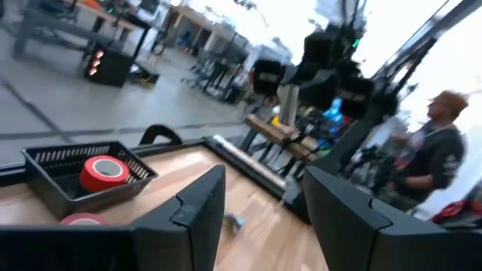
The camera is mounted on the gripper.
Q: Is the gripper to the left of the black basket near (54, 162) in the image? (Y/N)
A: N.
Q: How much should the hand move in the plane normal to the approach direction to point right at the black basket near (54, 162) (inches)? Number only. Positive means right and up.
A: (-11.6, -4.1)
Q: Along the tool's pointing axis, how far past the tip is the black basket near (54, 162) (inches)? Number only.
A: 9.0
